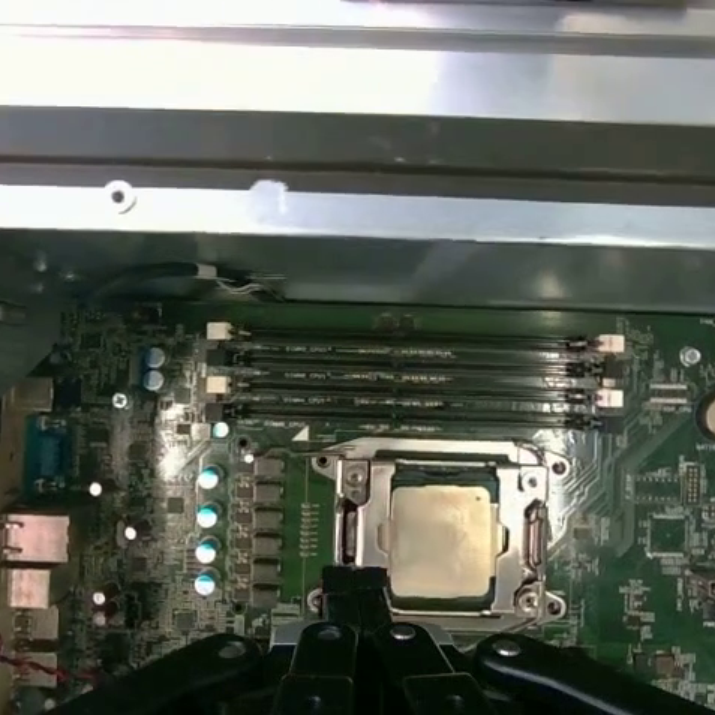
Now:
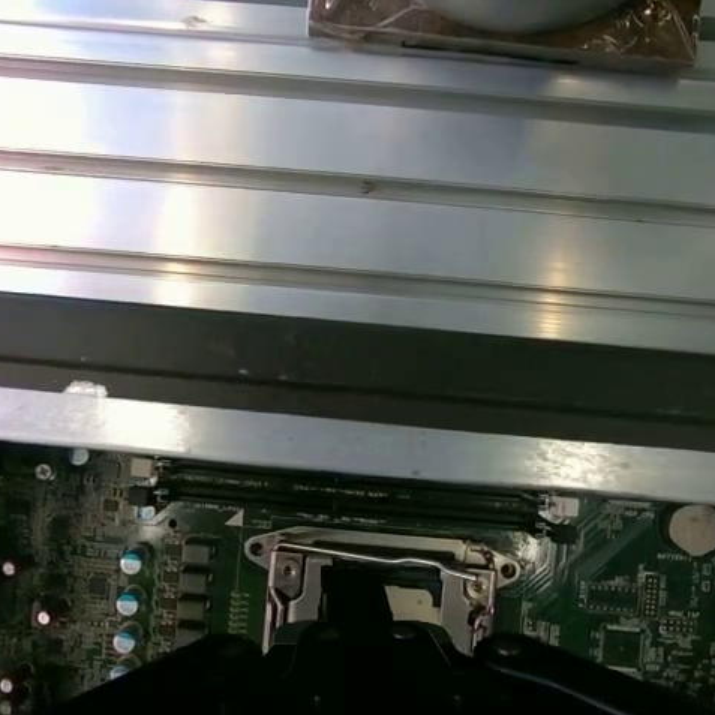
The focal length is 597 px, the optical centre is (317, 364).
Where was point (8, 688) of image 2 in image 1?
[101, 600]
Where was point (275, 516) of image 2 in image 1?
[338, 429]
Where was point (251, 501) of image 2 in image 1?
[315, 416]
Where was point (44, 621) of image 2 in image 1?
[131, 536]
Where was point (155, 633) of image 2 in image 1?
[231, 546]
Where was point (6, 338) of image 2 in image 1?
[201, 146]
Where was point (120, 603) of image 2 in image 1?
[200, 516]
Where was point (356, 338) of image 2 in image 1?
[488, 129]
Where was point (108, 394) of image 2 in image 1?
[287, 189]
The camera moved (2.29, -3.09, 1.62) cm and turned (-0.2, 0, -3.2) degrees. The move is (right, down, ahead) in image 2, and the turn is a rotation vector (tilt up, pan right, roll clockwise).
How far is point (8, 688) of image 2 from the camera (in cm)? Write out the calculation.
Match in image 1: (101, 600)
Lens distortion: small
Without the rotation = (101, 600) rotated by (0.2, 0, 3.2) degrees = (89, 585)
Shift in y = 585 − 688 = -103 px
Pixels from centre = 585 − 364 = 221 px
Depth = (focal length × move down − pixels from centre × move ahead) / shift = (597 × (-3.09) − 221 × 1.62) / (-103) = (-1844.73 − 358.02) / (-103) = -2202.75 / (-103) = 21.4 cm
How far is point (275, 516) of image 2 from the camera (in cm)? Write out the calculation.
Match in image 1: (338, 429)
Lens distortion: small
Without the rotation = (338, 429) rotated by (0.2, 0, 3.2) degrees = (334, 428)
Shift in y = 428 − 516 = -88 px
Pixels from centre = 428 − 364 = 64 px
Depth = (focal length × move down − pixels from centre × move ahead) / shift = (597 × (-3.09) − 64 × 1.62) / (-88) = (-1844.73 − 103.68) / (-88) = -1948.41 / (-88) = 22.1 cm
